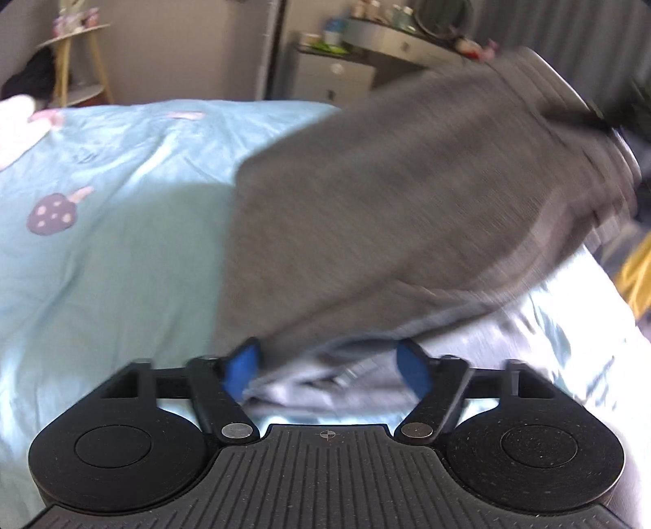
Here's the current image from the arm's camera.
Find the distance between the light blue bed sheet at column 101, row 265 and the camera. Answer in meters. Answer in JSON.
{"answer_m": 0.239}

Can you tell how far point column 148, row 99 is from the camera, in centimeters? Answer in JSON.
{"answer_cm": 144.1}

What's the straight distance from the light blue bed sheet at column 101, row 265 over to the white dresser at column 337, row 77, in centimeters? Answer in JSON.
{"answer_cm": 142.5}

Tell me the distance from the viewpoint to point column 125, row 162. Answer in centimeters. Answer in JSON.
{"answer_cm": 35.5}

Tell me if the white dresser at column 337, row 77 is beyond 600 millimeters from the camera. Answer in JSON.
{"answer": true}

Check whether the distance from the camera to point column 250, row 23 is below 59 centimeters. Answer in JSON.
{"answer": false}

